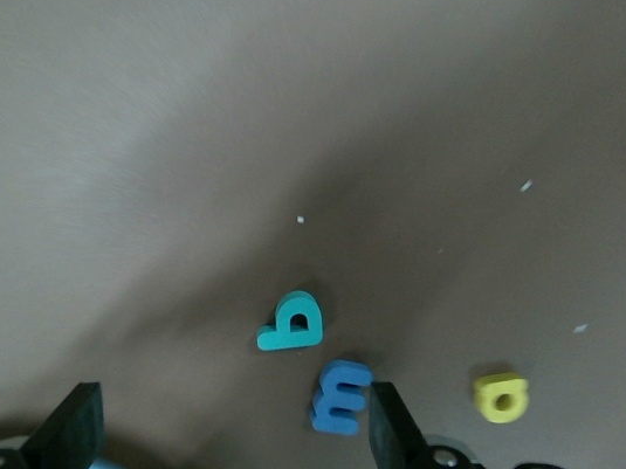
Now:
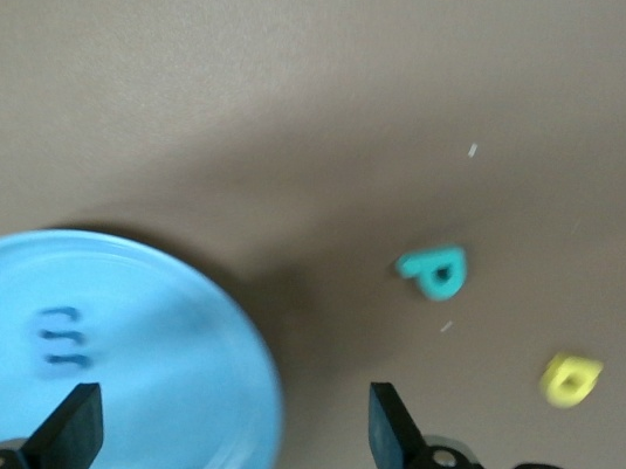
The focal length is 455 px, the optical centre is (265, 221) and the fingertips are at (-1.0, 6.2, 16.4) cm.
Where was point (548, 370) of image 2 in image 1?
[476, 393]
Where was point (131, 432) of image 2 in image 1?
out of view
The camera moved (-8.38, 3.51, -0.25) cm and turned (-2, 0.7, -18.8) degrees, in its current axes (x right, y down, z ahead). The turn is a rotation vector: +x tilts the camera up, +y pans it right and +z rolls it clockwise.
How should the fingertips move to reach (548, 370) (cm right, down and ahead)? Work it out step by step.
Match in image 1: (476, 393)
Lens distortion: small
With the camera's turn undone = (476, 393) rotated by (2, -0.7, 18.8) degrees = (404, 431)
Disparity in x = 404 - 548 = -144 px
Pixels from centre = 404 - 265 = 139 px
Depth = (focal length × move right - pixels from centre × move ahead) / disparity = (455 × (-8.38) - 139 × (-0.25)) / (-144) = (-3812.9 - (-34.75)) / (-144) = -3778.15 / (-144) = 26.2 cm
Right of the camera ≈ 16.5 cm
Down from the camera ≈ 8.7 cm
Offset = (right, down, depth) - fingertips = (16.5, 8.7, 26.2) - (-1.0, 6.2, 16.4) = (17.5, 2.5, 9.8) cm
Would the fingertips close on that exact spot? no
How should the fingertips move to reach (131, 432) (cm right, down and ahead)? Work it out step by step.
Match in image 1: out of view, so can't triangulate
Estimated depth ≈ 24.8 cm
Right of the camera = (x - centre x) × depth / focal length = (131 - 265) × 24.8 / 455 = -7.3 cm
Down from the camera = (y - centre y) × depth / focal length = (432 - 221) × 24.8 / 455 = 11.5 cm
Offset = (right, down, depth) - fingertips = (-7.3, 11.5, 24.8) - (-1.0, 6.2, 16.4) = (-6.3, 5.3, 8.4) cm
Would the fingertips close on that exact spot? no
